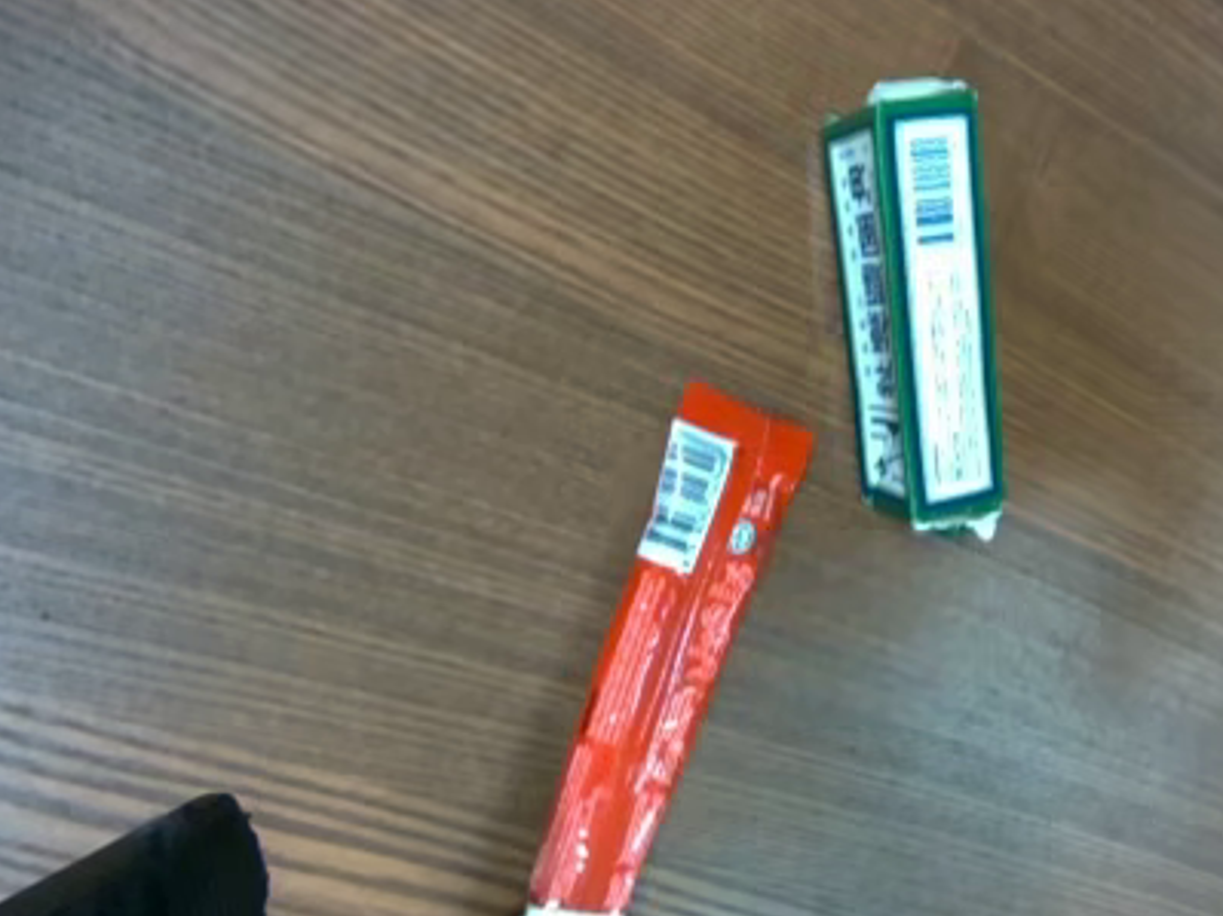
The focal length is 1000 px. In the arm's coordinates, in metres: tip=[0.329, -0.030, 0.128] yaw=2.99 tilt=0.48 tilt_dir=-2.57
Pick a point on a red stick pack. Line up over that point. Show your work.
Red stick pack: pixel (740, 451)
Spot straight below the gripper: (529, 555)
Error right in the image ~ 0.050 m
Error up in the image ~ 0.023 m
Image right, in the arm's axes = (cos(yaw), sin(yaw)) = (cos(2.99), sin(2.99)) = (-0.989, 0.151)
Image up, in the arm's axes = (-sin(yaw), cos(yaw)) = (-0.151, -0.989)
Move = error right * image right + error up * image up = 0.050 * (-0.989, 0.151) + 0.023 * (-0.151, -0.989) = (-0.053, -0.015) m
Goal = tip + move = (0.329, -0.030) + (-0.053, -0.015) = (0.276, -0.045) m
Distance to move = sqrt((-0.053)**2 + (-0.015)**2) = 0.055 m
Lined up already (within 0.02 m)? 0.055 >= 0.02, so no
